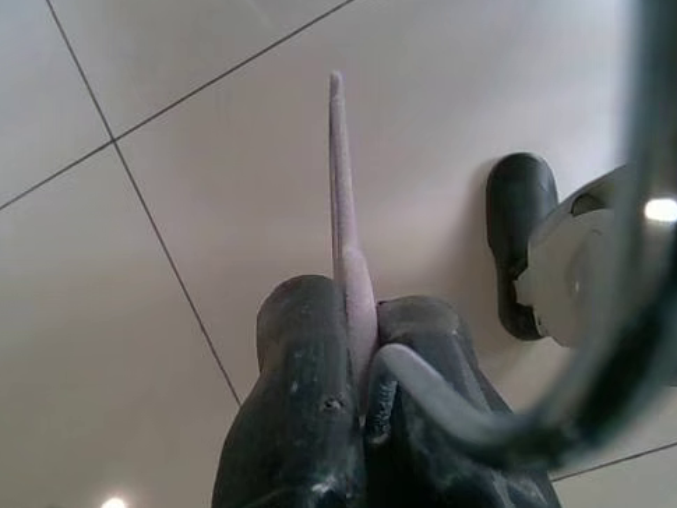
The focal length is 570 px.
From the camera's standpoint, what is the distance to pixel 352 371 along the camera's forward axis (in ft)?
0.234

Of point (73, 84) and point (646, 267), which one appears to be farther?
point (73, 84)

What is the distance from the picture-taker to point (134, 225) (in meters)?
0.640

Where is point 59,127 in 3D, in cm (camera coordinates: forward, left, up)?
(64.2, 32.5, 14.7)

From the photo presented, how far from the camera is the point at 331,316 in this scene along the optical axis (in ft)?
0.261

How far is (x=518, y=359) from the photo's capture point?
0.569m

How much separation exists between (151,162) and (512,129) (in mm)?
380

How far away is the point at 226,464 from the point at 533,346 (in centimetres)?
54.8

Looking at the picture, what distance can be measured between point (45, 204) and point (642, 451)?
0.705 metres

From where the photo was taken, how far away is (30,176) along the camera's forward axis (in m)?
0.664

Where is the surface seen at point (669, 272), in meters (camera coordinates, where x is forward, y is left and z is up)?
(0.109, -0.062, -0.004)

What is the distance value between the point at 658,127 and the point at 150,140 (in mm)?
591

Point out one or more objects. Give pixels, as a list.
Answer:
- thin pale pink strip (338,189)

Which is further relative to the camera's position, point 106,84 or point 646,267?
point 106,84

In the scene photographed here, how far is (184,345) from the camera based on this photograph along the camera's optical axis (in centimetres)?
65.2

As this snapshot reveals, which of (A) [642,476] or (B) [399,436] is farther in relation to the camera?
(A) [642,476]

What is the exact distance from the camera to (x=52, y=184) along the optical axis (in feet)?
2.158

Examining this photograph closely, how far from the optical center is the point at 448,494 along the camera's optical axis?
61mm
